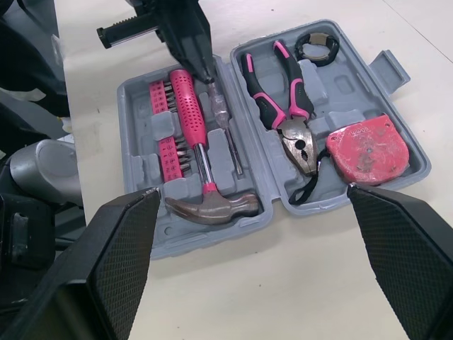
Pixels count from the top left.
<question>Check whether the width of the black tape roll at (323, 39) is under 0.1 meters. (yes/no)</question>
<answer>Yes.</answer>
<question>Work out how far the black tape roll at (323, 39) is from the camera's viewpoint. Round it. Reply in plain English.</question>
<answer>The black tape roll at (323, 39) sits about 0.30 meters away.</answer>
